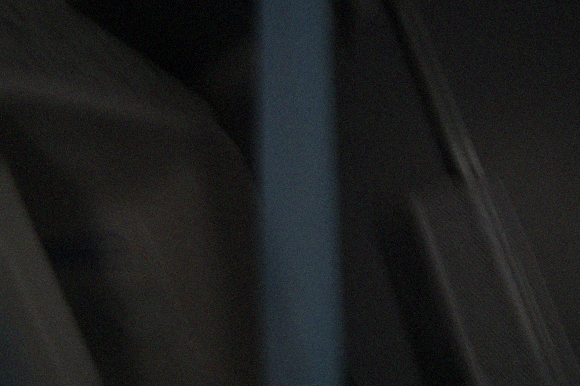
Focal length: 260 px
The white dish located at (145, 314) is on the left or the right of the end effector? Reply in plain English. Compared with the jaws, the white dish located at (145, 314) is off to the left.
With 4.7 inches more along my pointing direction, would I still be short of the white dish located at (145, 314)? Yes.
